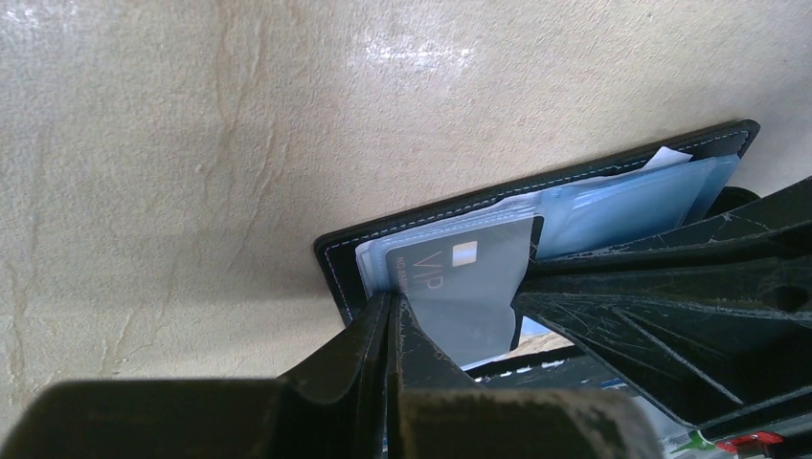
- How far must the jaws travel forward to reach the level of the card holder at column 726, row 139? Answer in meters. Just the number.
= 0.039
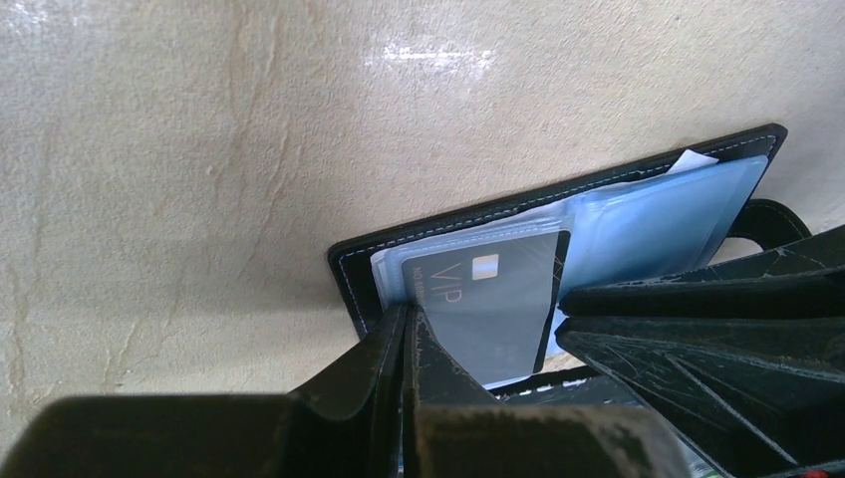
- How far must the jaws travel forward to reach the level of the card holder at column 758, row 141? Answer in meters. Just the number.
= 0.040
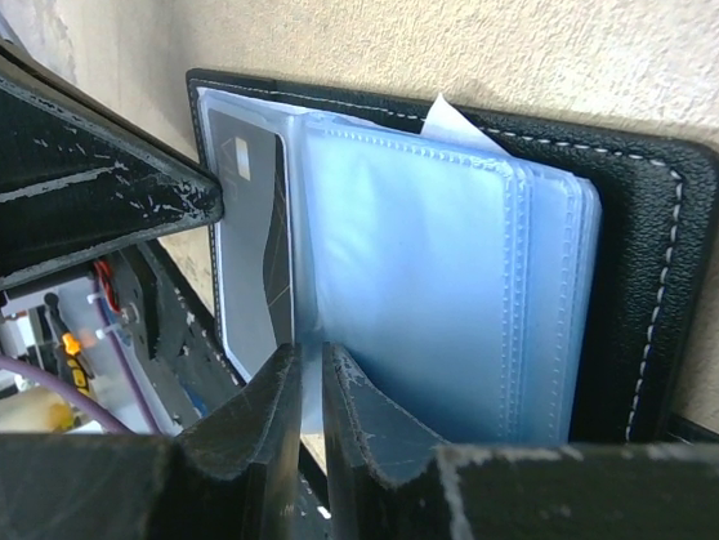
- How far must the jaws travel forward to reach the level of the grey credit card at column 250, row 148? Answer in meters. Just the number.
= 0.041
